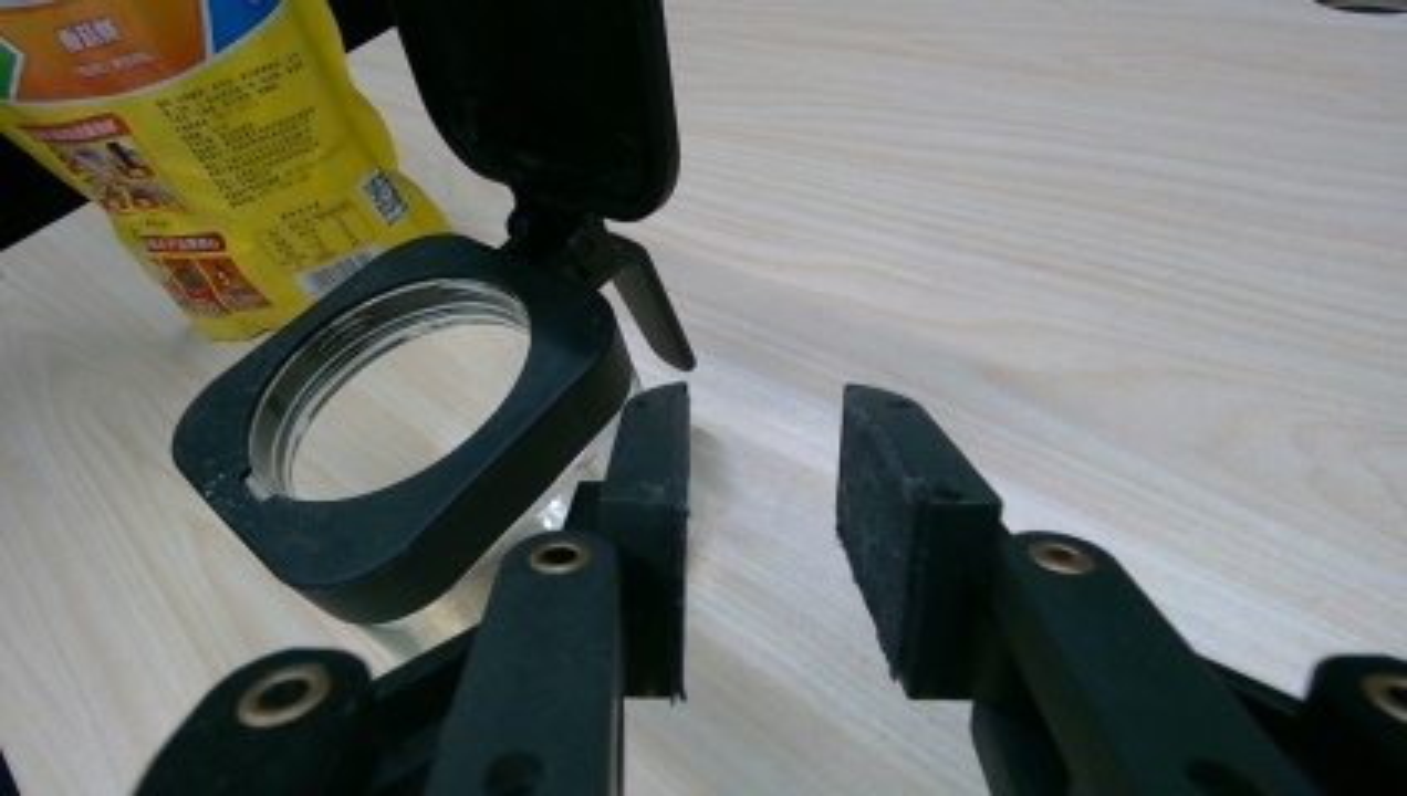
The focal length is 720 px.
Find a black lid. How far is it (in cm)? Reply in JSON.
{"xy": [539, 71], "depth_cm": 13.2}
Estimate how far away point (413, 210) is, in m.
0.29
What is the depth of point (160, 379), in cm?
29.3
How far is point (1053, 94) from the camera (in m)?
0.30
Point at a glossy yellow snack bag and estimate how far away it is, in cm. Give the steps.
Position in the image: (184, 104)
Edges: (85, 193), (341, 53)
Size in the image = sqrt((341 - 85)**2 + (193 - 53)**2) = 292 px
Actual size ~ 10.1 cm
Depth = focal length * actual size / size in the image = 720 * 10.1 / 292 = 24.9 cm
